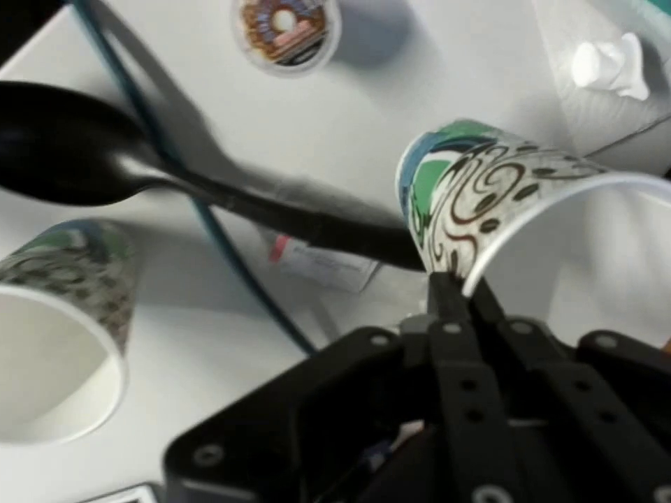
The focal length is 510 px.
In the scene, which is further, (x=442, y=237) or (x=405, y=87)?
(x=405, y=87)

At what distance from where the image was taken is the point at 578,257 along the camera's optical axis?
0.204 meters

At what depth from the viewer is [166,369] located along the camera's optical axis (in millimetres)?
380

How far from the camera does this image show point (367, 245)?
32.5cm

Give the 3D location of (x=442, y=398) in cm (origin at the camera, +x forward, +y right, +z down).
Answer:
(9.2, 1.9, 2.7)

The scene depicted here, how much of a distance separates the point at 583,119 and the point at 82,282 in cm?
31.0

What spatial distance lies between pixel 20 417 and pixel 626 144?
396mm

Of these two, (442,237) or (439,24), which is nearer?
(442,237)

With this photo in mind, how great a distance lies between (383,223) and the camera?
35.0 cm

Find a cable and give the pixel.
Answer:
(219, 237)

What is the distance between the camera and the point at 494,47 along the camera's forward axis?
12.05 inches

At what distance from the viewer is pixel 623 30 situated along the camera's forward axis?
30.4 cm

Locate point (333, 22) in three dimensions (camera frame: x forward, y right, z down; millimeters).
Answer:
(251, -1, -112)

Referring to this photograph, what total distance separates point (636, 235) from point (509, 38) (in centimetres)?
17.2

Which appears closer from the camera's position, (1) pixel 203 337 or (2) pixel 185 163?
(2) pixel 185 163

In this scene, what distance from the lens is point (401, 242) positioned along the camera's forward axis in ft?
1.102

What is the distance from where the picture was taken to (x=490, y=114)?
324 mm

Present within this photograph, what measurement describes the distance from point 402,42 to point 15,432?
0.290 m
